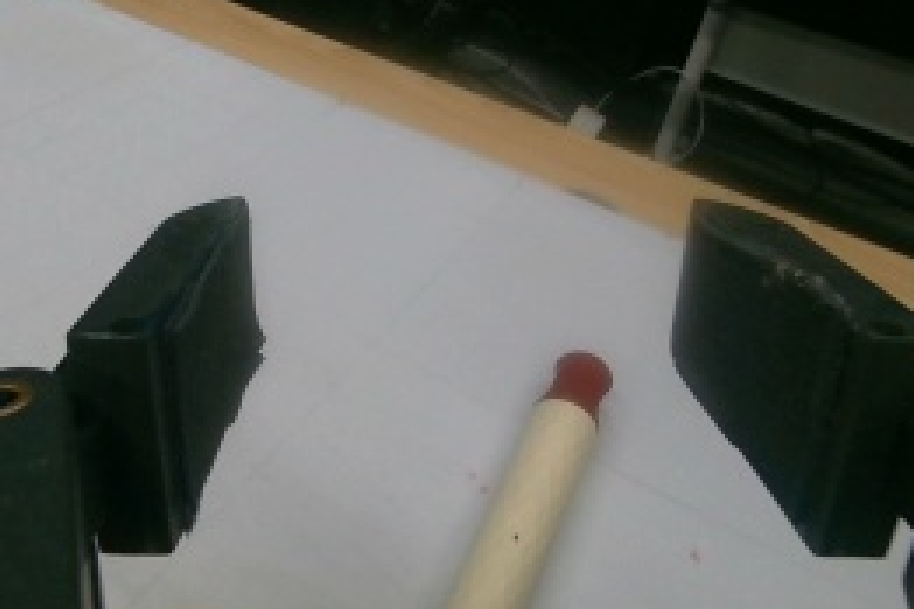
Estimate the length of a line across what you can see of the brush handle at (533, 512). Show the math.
Actual size ≈ 2.1 cm
Edge pixels: (493, 495), (557, 523)
Size in pixels = √((557 − 493)² + (523 − 495)²) = 70 px
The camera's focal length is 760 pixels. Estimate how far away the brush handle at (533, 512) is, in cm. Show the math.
Depth = focal length × actual size / size in pixels = 760 × 2.1 / 70 = 22.8 cm
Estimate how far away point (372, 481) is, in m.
0.253
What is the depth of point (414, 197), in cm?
38.2
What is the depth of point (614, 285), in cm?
34.5
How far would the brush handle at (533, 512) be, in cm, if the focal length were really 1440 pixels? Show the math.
Depth = focal length × actual size / size in pixels = 1440 × 2.1 / 70 = 43.2 cm
